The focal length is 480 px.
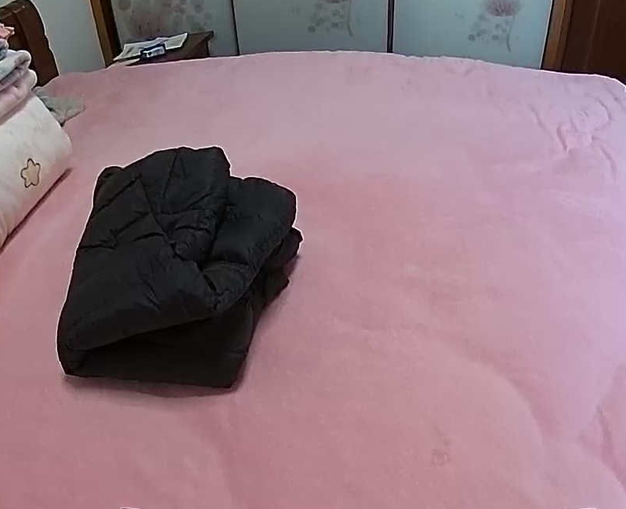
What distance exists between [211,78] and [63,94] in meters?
0.564

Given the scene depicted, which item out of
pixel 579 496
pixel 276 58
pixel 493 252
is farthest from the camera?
pixel 276 58

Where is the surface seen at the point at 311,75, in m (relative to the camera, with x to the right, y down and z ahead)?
(-0.012, -0.503, 1.300)

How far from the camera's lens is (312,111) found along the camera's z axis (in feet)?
3.594

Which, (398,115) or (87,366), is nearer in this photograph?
(87,366)

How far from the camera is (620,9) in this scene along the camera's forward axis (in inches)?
92.17

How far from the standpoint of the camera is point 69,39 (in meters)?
1.923

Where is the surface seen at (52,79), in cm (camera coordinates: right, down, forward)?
(-98.5, -72.8, 160.9)

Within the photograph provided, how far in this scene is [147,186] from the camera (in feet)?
1.866

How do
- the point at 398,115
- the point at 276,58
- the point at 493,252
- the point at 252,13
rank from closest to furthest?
the point at 493,252, the point at 398,115, the point at 276,58, the point at 252,13

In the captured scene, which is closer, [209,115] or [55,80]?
[209,115]

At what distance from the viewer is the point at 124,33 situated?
7.305ft

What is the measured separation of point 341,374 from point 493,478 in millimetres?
195

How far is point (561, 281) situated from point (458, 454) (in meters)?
0.319

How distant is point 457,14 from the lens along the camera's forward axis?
1984 mm

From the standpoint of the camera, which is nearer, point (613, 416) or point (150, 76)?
point (613, 416)

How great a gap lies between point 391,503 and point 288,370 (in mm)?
187

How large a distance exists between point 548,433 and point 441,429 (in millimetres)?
117

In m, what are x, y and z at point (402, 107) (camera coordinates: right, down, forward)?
(0.196, -0.347, 1.088)

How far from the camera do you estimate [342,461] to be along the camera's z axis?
1.424 ft

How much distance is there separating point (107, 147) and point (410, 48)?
5.131 feet

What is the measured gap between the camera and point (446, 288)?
0.609 m

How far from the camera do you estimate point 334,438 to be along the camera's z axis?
0.454 metres
